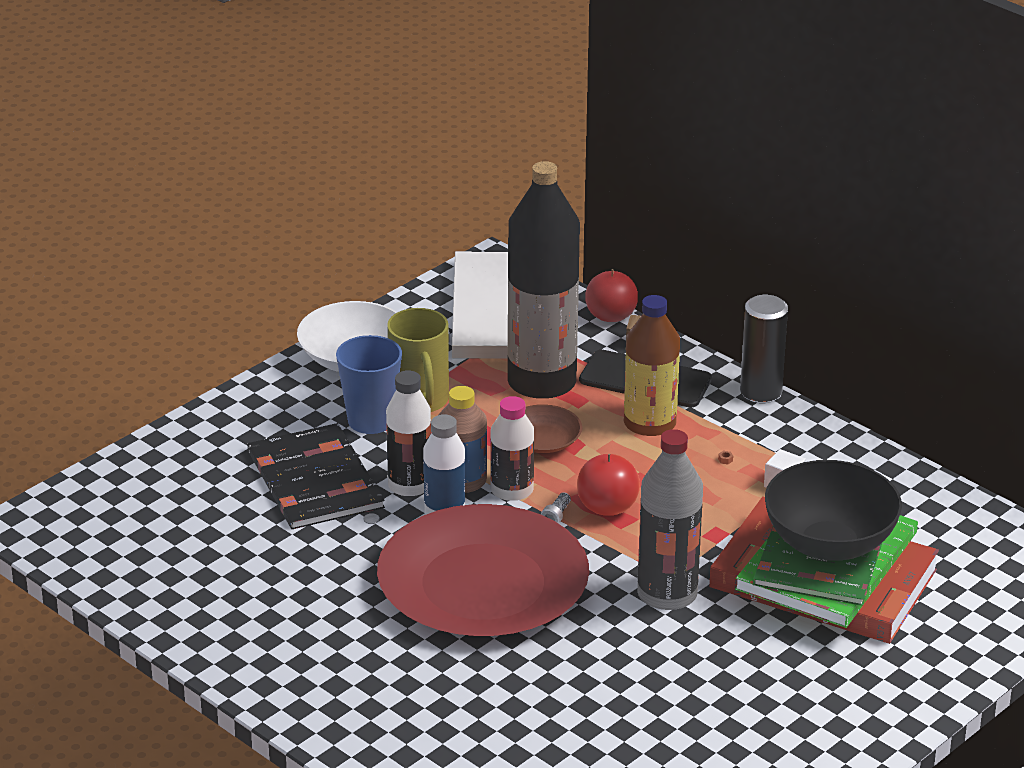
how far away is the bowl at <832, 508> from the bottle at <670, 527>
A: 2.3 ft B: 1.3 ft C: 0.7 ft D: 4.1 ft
C
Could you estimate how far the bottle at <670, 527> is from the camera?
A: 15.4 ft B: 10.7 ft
B
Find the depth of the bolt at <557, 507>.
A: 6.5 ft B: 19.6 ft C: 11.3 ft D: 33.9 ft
C
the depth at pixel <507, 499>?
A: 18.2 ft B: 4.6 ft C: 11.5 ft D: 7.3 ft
C
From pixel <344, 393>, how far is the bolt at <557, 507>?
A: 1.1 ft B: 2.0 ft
A
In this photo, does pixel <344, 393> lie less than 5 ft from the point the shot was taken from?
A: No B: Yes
A
